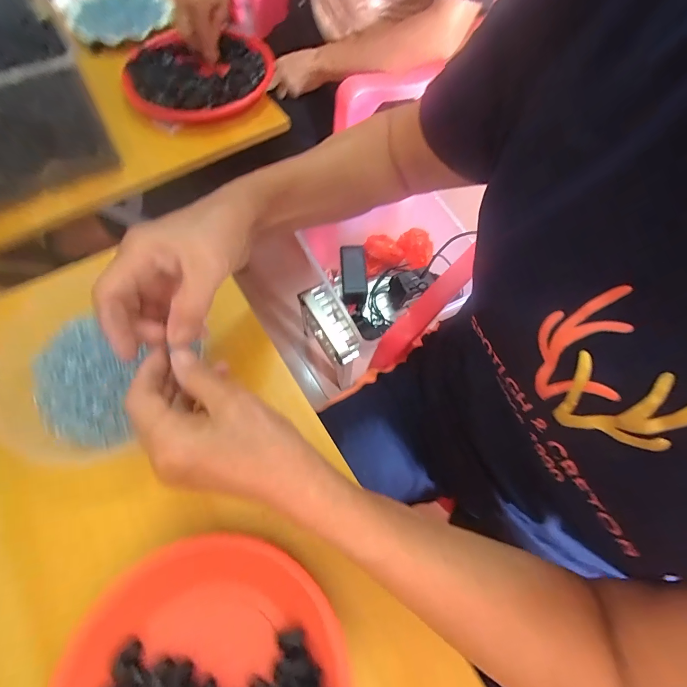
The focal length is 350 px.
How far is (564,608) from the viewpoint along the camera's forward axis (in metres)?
0.20

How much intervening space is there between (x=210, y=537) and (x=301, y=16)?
0.89 metres

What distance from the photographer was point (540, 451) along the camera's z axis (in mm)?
242

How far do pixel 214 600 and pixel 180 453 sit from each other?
0.526 feet

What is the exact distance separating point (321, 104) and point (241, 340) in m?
0.58

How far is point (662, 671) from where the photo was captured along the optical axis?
0.557ft

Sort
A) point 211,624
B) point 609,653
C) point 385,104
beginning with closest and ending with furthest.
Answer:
point 609,653 → point 211,624 → point 385,104

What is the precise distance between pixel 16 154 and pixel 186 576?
629 mm

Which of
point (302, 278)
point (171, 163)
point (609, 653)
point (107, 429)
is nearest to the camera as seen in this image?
point (609, 653)

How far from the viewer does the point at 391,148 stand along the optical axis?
349 millimetres

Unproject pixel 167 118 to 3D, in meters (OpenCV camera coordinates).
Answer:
(-0.269, -0.344, 0.533)

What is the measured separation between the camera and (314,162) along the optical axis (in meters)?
0.33

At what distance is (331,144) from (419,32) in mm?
445

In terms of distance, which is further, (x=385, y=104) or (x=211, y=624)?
(x=385, y=104)

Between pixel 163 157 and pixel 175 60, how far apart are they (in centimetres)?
24.5

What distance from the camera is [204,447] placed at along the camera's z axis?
0.643ft

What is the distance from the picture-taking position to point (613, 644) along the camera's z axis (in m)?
0.19

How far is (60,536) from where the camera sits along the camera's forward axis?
0.28 meters

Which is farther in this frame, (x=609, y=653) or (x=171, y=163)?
(x=171, y=163)

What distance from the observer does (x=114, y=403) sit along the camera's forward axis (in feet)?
1.03

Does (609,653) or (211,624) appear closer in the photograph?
(609,653)

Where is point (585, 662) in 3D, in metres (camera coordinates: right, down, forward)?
(0.130, 0.171, 0.187)

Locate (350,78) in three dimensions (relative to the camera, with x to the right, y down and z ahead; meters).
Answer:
(0.012, -0.457, 0.600)
